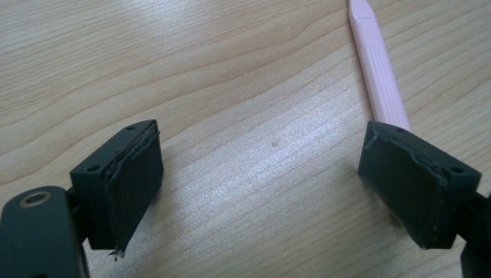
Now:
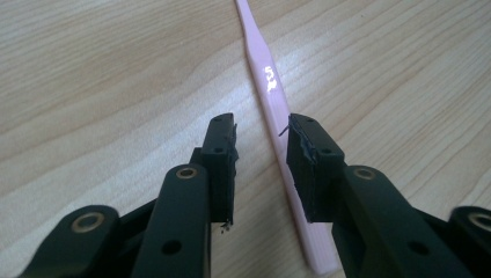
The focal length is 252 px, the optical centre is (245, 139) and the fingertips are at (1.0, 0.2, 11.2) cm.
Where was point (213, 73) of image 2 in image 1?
[322, 32]
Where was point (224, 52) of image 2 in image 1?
[332, 16]
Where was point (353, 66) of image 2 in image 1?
[470, 32]
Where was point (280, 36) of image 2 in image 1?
[386, 5]
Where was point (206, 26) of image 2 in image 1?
out of view
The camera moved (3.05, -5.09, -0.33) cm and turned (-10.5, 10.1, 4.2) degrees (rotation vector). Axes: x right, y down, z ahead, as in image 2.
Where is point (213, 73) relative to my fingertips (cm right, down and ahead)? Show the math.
In image 1: (322, 32)
Lens distortion: small
Corrected for the turn = (322, 32) rotated by (10.5, -10.1, -4.2) degrees = (271, -27)
Disparity in y = -27 - 73 = -100 px
Pixels from centre = -27 - 139 = -166 px
Depth = (focal length * move down - pixels from centre * move ahead) / disparity = (252 * (-5.09) - (-166) * (-0.33)) / (-100) = (-1282.68 - 54.78) / (-100) = -1337.46 / (-100) = 13.4 cm
Right of the camera = (x - centre x) * depth / focal length = (213 - 245) * 13.4 / 252 = -1.7 cm
Down from the camera = (y - centre y) * depth / focal length = (73 - 139) * 13.4 / 252 = -3.5 cm
From the fingertips = (right, down, depth) - fingertips = (-1.7, -3.5, 13.4) - (1.0, 0.2, 11.2) = (-2.7, -3.7, 2.2) cm
Between the fingers? no
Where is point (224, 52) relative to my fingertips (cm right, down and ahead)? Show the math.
In image 1: (332, 16)
Lens distortion: small
Corrected for the turn = (332, 16) rotated by (10.5, -10.1, -4.2) degrees = (280, -45)
Disparity in y = -45 - 52 = -97 px
Pixels from centre = -45 - 139 = -184 px
Depth = (focal length * move down - pixels from centre * move ahead) / disparity = (252 * (-5.09) - (-184) * (-0.33)) / (-97) = (-1282.68 - 60.72) / (-97) = -1343.4 / (-97) = 13.8 cm
Right of the camera = (x - centre x) * depth / focal length = (224 - 245) * 13.8 / 252 = -1.2 cm
Down from the camera = (y - centre y) * depth / focal length = (52 - 139) * 13.8 / 252 = -4.8 cm
From the fingertips = (right, down, depth) - fingertips = (-1.2, -4.8, 13.8) - (1.0, 0.2, 11.2) = (-2.2, -5.0, 2.6) cm
Between the fingers? no
